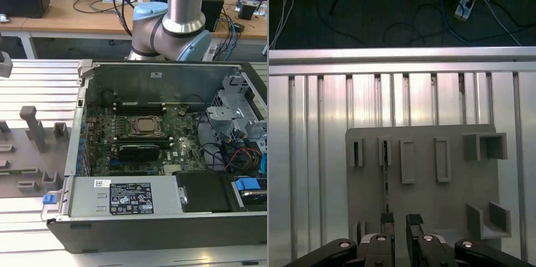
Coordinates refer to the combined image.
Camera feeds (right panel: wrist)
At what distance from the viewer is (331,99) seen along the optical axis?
0.984ft

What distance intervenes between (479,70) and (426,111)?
9.8cm

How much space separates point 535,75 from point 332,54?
29.2cm

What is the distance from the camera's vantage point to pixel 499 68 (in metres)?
0.327

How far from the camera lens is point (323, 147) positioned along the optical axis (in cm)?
29.6

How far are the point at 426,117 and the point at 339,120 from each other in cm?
12.2

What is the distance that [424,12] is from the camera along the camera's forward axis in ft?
3.865

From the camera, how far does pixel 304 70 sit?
0.296 metres

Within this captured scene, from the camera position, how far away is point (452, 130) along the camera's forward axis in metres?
0.308

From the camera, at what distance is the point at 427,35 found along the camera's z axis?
1175 mm

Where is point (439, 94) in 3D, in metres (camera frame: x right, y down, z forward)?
(0.052, -0.055, 0.316)

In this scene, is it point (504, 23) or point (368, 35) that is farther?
point (504, 23)

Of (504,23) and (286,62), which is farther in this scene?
(504,23)

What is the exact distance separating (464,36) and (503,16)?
0.824 ft

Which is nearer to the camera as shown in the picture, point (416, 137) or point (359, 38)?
point (416, 137)

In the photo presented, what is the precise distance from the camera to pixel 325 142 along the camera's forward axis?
29.5 centimetres

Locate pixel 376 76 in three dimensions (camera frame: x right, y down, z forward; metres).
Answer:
(-0.038, -0.081, 0.313)

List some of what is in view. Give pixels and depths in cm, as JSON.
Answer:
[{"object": "grey holder plate", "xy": [452, 200], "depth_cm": 30.2}]
